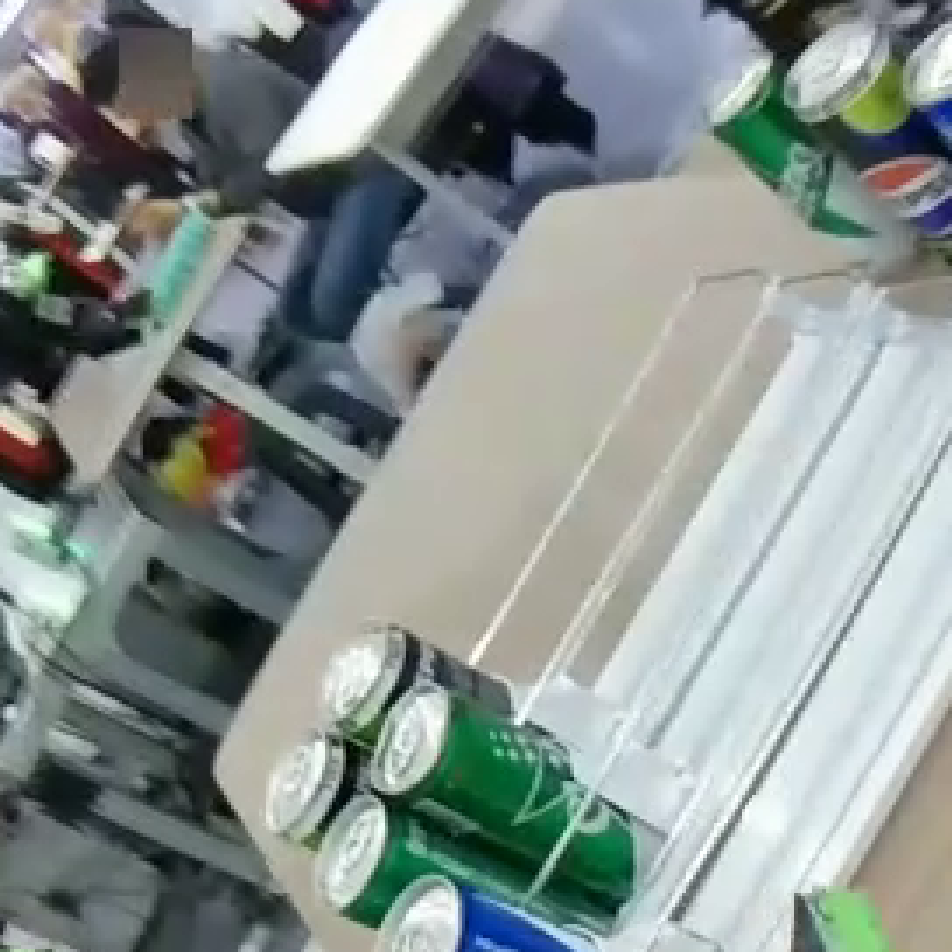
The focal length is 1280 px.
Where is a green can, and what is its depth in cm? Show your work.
Position in the image: (495, 778)
Endpoints: (486, 844), (551, 736)
Size in the image = √((551 − 486)² + (844 − 736)²) = 126 px
Real size ≈ 5.4 cm
Distance from the camera = focal length × real size / size in the image = 1280 × 5.4 / 126 = 54.9 cm
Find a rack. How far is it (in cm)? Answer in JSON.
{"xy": [764, 652], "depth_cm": 58.2}
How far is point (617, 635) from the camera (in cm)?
68.8
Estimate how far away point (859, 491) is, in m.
0.579
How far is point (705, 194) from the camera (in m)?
0.857
